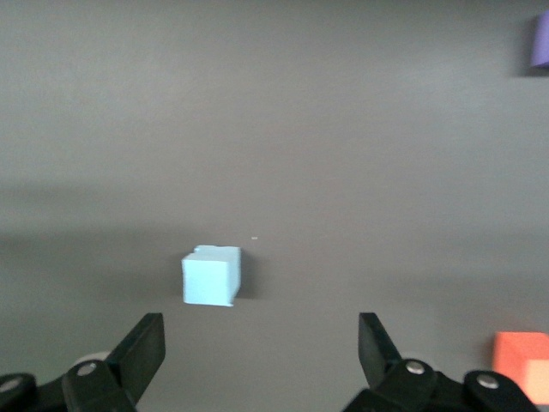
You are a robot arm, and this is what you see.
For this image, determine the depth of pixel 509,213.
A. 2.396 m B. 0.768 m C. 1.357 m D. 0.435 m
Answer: D
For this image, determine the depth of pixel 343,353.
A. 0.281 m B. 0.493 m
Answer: B
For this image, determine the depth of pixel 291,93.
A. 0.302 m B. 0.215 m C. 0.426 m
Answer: C
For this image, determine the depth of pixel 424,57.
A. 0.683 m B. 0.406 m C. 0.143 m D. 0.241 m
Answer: B
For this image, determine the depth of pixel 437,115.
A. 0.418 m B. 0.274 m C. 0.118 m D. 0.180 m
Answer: A
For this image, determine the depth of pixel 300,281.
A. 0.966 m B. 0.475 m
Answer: B
